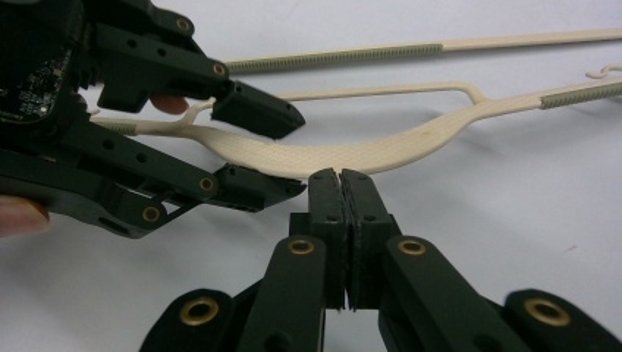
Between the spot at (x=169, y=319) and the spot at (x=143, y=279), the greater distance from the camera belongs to the spot at (x=143, y=279).
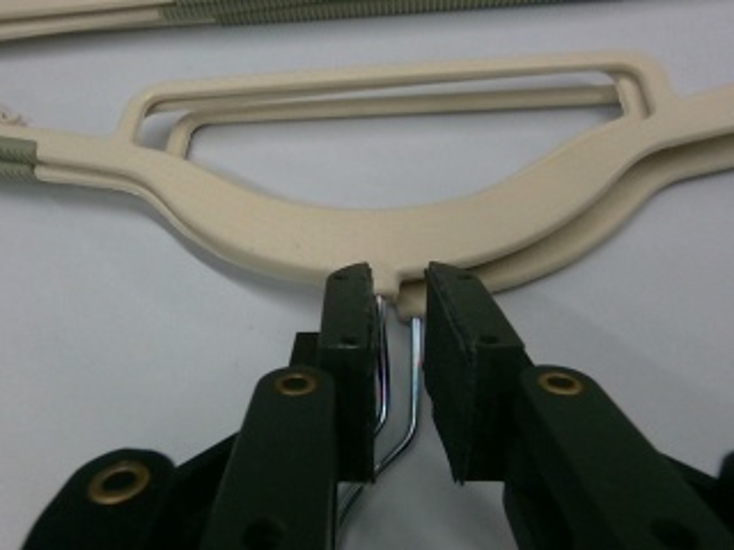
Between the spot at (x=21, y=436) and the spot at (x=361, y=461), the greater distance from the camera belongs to the spot at (x=21, y=436).
